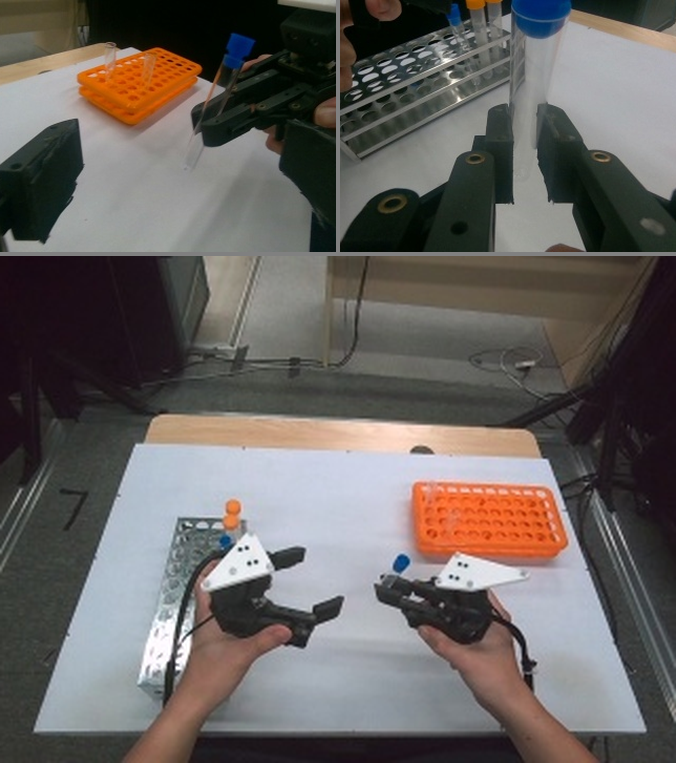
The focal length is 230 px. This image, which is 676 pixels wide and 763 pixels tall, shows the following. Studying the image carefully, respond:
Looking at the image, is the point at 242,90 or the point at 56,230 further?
the point at 56,230

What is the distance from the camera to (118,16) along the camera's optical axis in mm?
1350

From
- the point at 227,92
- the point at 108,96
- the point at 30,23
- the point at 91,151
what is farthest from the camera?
the point at 30,23

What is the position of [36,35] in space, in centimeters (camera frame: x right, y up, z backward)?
(-116.9, 80.6, -195.6)

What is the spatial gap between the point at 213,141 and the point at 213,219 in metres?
0.134

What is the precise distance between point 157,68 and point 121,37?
1.111 m

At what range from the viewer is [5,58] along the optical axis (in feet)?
5.604

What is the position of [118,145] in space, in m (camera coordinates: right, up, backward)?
(-0.071, -0.028, -0.323)

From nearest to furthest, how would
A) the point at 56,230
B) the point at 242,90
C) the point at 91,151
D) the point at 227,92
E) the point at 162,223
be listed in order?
the point at 227,92
the point at 242,90
the point at 56,230
the point at 162,223
the point at 91,151

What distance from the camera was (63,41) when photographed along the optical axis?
69.72 inches

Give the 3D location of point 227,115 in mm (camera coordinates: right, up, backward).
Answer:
(44, 8, -170)

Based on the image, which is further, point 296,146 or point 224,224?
point 224,224

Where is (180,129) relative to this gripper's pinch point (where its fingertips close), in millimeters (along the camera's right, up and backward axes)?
(15, -4, -271)

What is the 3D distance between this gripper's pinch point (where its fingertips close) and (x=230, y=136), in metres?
0.072

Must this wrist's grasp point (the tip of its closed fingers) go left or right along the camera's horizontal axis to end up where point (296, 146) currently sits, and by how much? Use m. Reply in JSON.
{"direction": "right", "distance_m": 0.044}

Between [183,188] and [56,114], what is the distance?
225 millimetres

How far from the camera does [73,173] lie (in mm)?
86

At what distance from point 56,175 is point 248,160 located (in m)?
0.328

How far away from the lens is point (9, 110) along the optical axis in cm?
33.0

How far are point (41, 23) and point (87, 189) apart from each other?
1660 mm

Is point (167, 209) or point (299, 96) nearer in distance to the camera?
point (299, 96)

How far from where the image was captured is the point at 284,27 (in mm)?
180

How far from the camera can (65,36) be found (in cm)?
173.0

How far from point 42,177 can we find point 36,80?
41.1 centimetres

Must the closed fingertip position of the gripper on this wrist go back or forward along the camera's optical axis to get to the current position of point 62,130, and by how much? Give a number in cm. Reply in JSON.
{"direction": "back", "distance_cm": 3.1}

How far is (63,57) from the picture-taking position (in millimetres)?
544

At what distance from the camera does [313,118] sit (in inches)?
6.80
